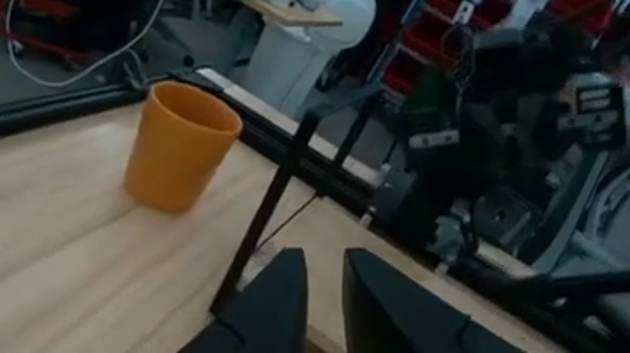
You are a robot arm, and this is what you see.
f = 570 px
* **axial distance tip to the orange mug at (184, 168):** 0.38 m
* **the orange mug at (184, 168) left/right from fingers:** 0.09 m to the left
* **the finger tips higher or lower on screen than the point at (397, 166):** lower
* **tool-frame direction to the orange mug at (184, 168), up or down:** down
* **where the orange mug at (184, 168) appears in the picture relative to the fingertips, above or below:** above
